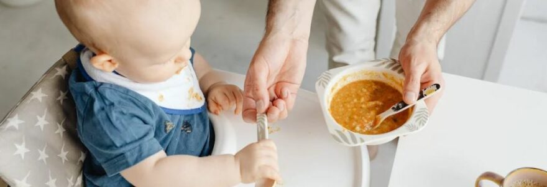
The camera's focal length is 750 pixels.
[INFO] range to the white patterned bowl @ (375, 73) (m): 1.057
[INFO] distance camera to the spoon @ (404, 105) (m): 1.005
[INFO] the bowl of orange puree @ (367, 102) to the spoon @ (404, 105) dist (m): 0.061
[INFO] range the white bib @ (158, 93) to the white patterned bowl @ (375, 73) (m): 0.305
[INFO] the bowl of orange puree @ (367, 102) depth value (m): 1.046
